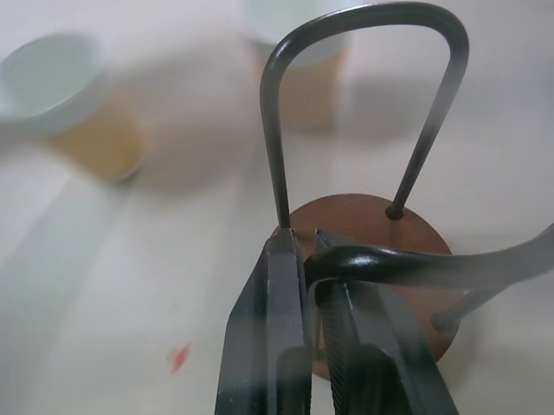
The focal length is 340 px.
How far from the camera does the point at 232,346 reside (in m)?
0.063

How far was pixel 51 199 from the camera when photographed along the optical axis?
0.265 m

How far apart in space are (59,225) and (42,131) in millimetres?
76

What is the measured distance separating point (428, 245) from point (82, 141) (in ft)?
0.700

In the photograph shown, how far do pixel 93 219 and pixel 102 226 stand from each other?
0.45 inches

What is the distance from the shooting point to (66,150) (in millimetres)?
227

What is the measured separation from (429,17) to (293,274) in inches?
2.50

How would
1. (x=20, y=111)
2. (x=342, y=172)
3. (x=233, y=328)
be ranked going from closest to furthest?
(x=233, y=328), (x=20, y=111), (x=342, y=172)

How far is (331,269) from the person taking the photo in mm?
71

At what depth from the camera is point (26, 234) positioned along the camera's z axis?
0.251 metres

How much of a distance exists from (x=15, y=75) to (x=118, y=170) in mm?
84

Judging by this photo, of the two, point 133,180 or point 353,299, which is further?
point 133,180

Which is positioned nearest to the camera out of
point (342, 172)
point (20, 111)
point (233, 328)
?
point (233, 328)

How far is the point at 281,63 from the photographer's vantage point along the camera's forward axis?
0.284 feet

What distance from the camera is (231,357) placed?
0.201 feet

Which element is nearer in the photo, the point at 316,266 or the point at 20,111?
the point at 316,266

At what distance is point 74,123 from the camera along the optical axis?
0.689ft

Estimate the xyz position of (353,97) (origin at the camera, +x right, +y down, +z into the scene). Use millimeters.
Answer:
(66, -90, 279)

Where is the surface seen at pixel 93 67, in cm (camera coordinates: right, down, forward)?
(-10.9, -8.5, 20.7)

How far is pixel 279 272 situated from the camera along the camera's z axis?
7.2 centimetres

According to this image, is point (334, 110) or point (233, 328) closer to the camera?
point (233, 328)

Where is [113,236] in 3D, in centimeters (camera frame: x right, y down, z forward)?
(-11.3, 2.1, 24.4)

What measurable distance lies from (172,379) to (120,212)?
126 mm
